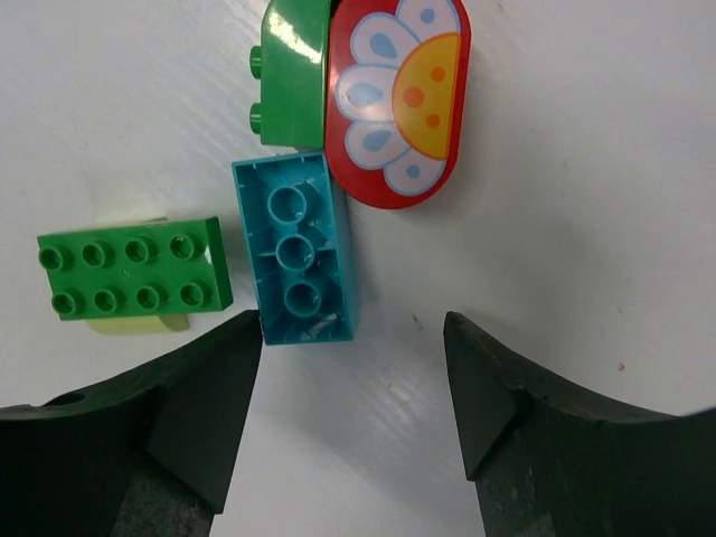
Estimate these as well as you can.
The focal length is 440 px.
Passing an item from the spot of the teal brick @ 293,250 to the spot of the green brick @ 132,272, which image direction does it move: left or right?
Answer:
Left
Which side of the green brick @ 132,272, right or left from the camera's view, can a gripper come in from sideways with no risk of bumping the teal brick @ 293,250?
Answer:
Left
